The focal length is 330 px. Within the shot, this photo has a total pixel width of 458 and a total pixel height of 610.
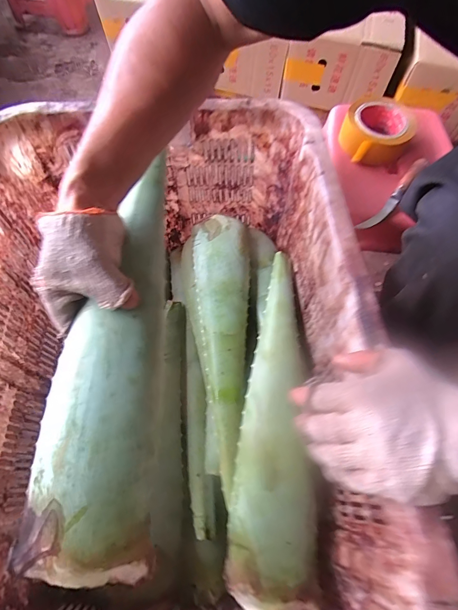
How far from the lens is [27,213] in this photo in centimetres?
51.3

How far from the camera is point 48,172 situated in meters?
0.549

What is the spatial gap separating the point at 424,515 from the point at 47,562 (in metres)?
0.284

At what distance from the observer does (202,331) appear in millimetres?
510

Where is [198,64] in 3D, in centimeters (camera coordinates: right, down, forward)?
(-2.7, -21.2, 29.1)

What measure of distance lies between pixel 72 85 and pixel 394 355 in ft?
4.403

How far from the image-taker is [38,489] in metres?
0.252

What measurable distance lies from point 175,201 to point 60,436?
1.600ft

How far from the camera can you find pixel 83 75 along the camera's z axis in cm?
113.6

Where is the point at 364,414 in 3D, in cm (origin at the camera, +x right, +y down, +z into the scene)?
(10.3, 8.3, 25.0)

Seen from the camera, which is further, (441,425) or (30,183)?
(30,183)

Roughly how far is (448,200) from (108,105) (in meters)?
0.307

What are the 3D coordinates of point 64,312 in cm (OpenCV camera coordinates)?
(-14.8, 0.7, 29.5)

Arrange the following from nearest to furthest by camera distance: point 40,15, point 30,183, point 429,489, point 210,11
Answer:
point 429,489
point 210,11
point 30,183
point 40,15

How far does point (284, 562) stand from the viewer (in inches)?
14.16

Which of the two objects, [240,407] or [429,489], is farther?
[240,407]

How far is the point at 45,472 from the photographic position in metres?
0.250

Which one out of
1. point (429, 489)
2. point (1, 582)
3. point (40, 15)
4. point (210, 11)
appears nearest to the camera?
point (429, 489)

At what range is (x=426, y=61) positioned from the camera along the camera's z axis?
65.4cm

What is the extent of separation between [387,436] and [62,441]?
242mm

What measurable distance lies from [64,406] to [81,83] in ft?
4.170

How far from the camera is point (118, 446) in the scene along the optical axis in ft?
0.843
